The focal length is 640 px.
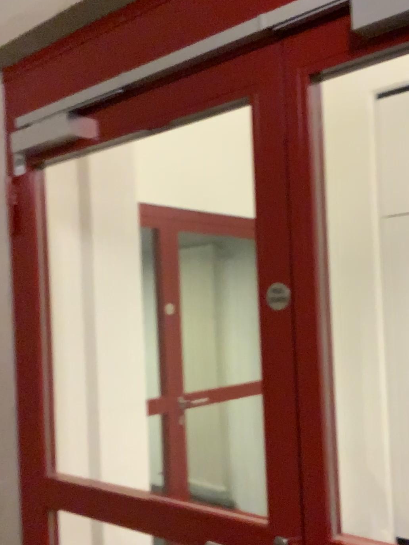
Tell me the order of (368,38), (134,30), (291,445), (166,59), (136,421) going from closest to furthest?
(368,38), (291,445), (166,59), (134,30), (136,421)

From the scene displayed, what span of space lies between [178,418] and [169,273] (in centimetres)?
70

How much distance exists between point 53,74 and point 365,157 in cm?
273

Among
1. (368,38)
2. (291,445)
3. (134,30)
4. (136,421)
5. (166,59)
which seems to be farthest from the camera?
(136,421)

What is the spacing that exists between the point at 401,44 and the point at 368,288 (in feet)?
10.1

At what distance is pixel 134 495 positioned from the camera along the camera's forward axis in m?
1.67

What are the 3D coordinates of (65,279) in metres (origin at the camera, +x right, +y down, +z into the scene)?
(-0.53, 0.03, 2.45)

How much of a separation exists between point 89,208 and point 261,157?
1267 mm

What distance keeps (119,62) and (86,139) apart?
0.22 m

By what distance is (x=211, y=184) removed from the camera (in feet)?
13.4

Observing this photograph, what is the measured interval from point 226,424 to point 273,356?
3.43 meters

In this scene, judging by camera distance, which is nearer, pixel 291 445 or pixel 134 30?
pixel 291 445

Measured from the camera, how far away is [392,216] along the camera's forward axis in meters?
4.08

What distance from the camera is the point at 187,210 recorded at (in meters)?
3.48

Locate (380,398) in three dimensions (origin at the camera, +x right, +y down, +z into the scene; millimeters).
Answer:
(1152, 821, 4104)

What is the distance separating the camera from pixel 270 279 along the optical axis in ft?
4.49

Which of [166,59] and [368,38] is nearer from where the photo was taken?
[368,38]

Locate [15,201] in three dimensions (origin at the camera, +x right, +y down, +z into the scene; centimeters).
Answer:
(-59, -22, 205)

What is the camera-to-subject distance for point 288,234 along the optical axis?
1373 mm

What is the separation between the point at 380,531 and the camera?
411 centimetres

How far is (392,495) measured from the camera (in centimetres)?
404

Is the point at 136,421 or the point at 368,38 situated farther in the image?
the point at 136,421

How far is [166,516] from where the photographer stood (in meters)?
1.57
